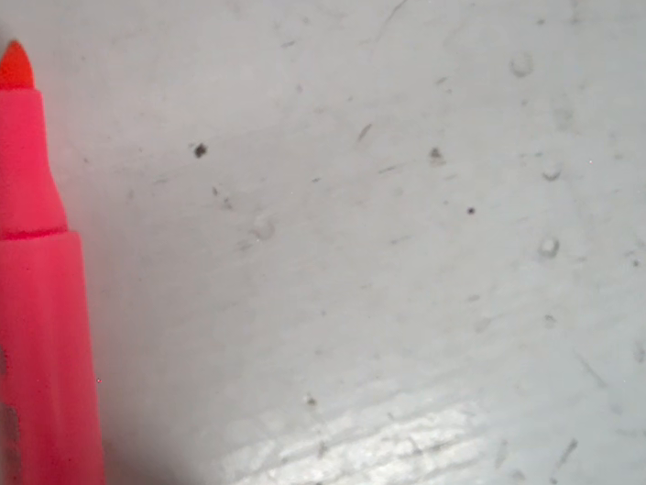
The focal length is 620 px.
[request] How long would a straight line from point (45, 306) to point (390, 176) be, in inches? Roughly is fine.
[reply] 2 inches.
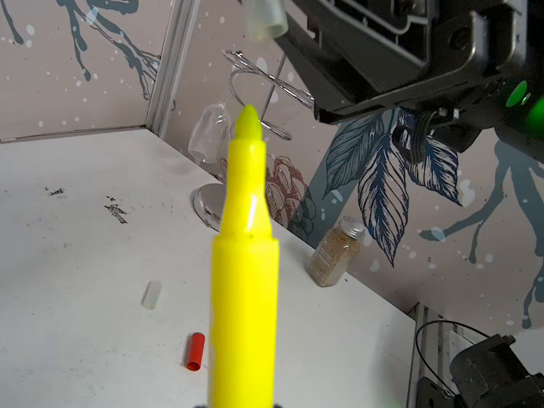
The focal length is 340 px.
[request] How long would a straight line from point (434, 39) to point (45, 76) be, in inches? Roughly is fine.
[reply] 26 inches.
